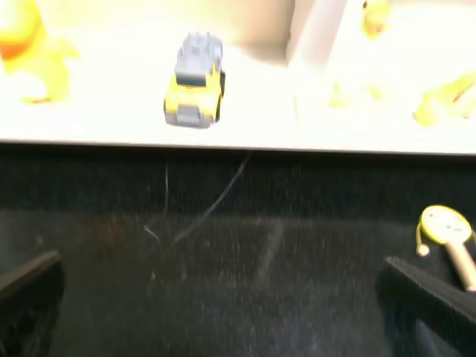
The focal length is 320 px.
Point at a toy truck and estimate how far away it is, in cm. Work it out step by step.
Pixel: (193, 95)
Edge pixels: (188, 126), (204, 34)
Apparent size = sqrt((204 - 188)^2 + (126 - 34)^2) = 93 px
Actual size: about 9.8 cm
Distance from the camera = focal length * actual size / apparent size = 320 * 9.8 / 93 = 33.7 cm
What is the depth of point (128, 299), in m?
0.333
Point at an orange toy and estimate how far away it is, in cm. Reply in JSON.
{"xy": [4, 21], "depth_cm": 28.4}
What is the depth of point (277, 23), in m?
0.443
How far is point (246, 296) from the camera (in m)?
0.335
